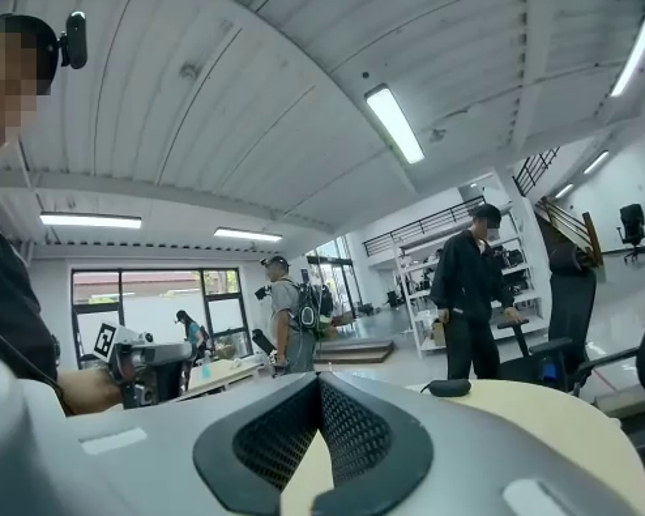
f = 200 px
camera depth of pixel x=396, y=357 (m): 3.10
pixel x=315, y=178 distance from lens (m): 2.73
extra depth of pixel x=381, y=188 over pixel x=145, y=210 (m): 1.23
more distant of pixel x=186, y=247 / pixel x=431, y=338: pixel x=186, y=247
